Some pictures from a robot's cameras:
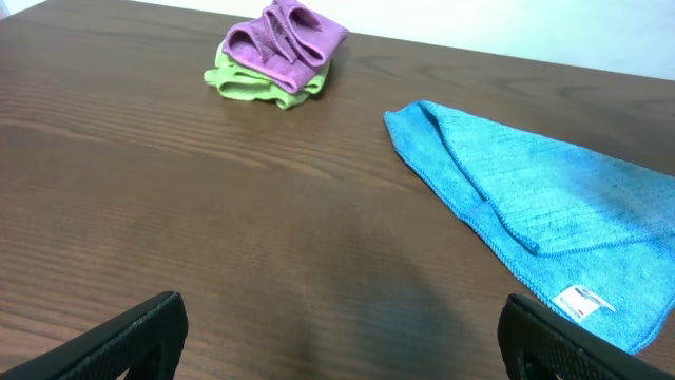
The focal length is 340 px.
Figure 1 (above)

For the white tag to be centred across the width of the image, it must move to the left.
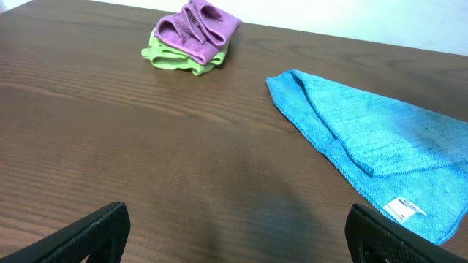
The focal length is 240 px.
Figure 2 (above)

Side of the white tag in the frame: right.
